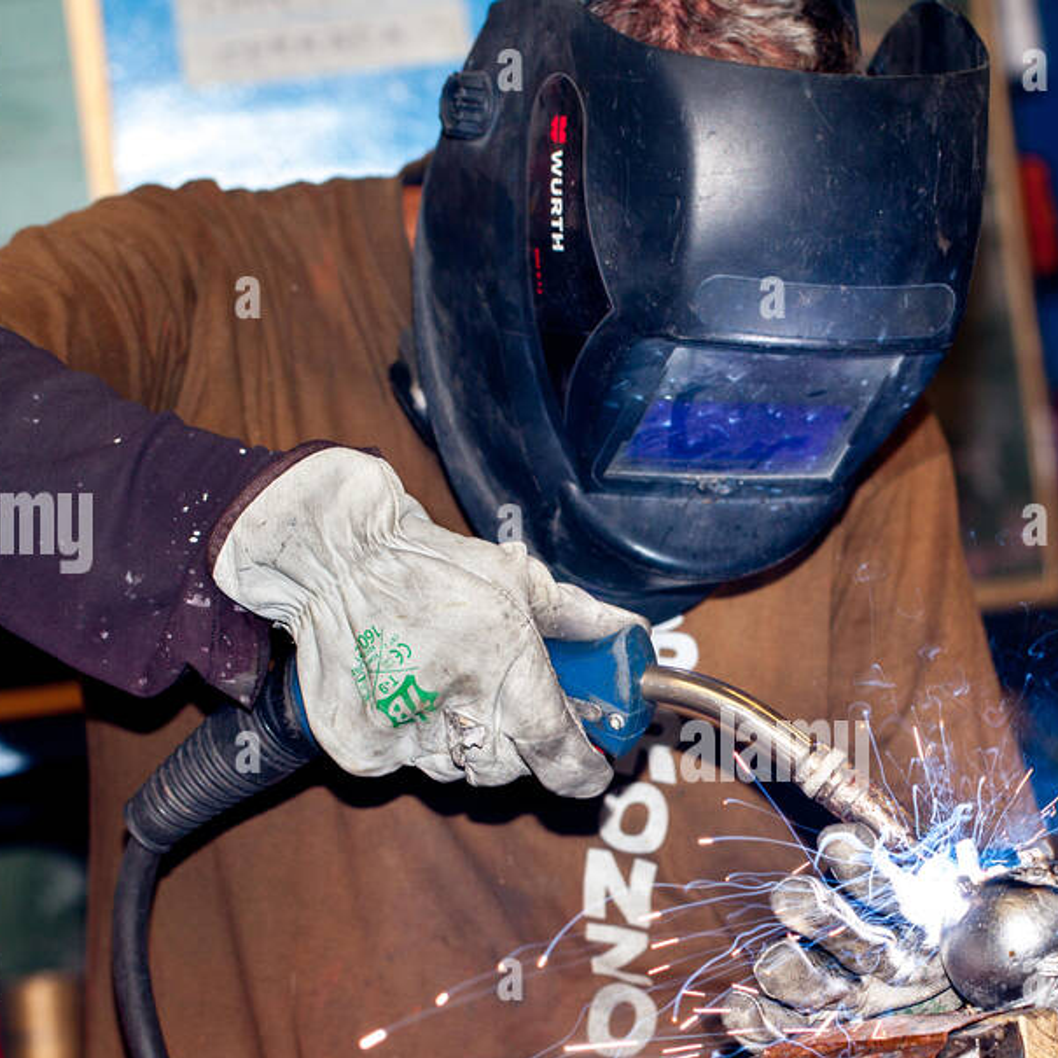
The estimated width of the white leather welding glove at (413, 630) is 4.2 in.
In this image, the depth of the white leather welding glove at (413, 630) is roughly 42.1 in.
